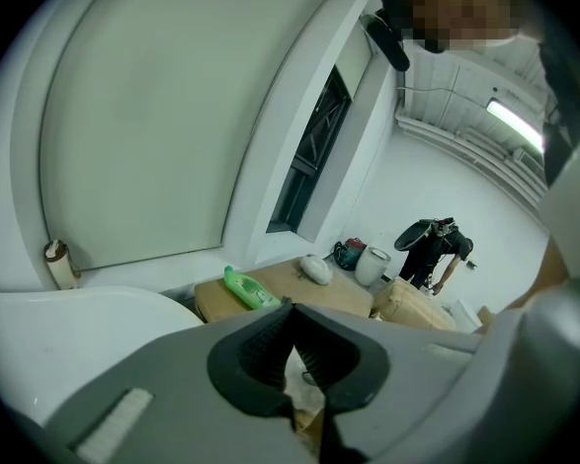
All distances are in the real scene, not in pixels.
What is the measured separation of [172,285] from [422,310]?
1210mm

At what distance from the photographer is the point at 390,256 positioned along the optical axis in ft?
7.043

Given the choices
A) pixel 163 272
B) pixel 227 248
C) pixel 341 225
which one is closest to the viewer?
pixel 163 272

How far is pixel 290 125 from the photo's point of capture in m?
0.527

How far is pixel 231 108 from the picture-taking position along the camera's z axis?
47.6 cm

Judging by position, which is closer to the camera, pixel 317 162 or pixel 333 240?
pixel 317 162

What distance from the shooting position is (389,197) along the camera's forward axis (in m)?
2.162

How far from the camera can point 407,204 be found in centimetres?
202.8

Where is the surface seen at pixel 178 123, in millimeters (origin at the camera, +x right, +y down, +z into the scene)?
(-381, -367, 373)

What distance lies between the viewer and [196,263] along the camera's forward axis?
2.136 ft

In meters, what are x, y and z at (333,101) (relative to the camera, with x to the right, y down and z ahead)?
(0.383, -1.196, 1.068)

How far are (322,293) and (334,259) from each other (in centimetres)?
184.7

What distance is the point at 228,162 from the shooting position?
0.606 meters

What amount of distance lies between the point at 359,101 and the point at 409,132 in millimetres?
1603

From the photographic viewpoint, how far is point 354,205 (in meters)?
1.961

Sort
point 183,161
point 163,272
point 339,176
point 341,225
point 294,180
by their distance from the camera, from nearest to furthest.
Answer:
point 183,161
point 163,272
point 339,176
point 294,180
point 341,225

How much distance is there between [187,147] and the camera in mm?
443

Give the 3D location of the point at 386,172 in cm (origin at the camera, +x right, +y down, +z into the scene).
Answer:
(160.7, -101.0, 212.1)

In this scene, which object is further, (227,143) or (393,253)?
(393,253)

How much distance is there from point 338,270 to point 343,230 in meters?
0.629

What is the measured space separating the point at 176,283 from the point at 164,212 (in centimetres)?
28.6

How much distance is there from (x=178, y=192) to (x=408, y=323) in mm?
1209
